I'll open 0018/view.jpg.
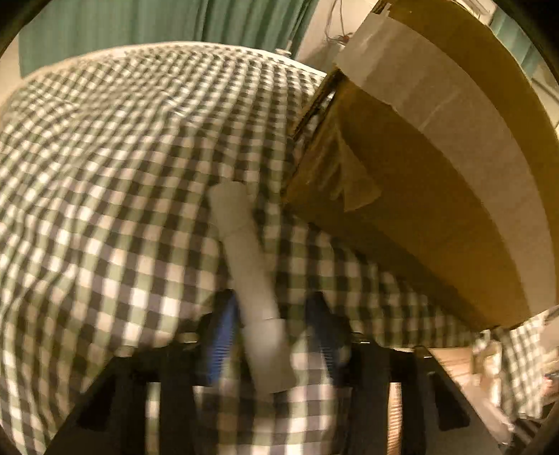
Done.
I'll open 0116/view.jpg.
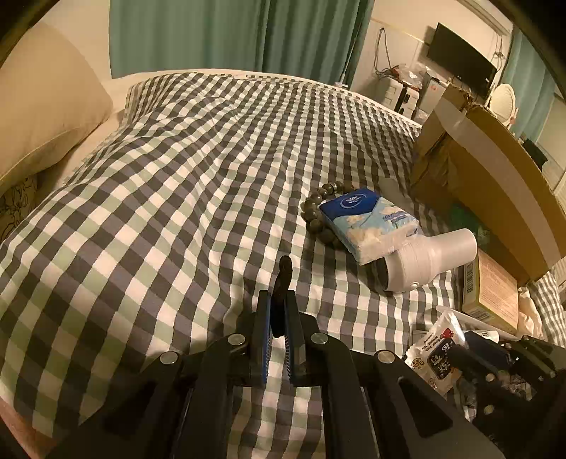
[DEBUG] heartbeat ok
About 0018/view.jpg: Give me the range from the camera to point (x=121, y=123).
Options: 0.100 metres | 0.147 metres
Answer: 0.147 metres
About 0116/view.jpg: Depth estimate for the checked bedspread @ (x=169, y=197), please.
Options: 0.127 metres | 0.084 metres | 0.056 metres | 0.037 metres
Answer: 0.127 metres
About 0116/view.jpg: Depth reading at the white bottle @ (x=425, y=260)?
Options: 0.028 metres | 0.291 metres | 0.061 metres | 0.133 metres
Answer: 0.133 metres
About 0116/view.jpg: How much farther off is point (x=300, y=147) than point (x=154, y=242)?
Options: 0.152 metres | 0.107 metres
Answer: 0.152 metres
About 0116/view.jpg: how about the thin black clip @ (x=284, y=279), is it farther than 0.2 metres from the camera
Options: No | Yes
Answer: No
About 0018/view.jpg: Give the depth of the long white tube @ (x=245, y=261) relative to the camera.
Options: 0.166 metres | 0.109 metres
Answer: 0.109 metres
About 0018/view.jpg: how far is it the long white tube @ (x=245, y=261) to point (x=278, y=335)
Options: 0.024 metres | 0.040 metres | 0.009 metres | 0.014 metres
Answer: 0.040 metres
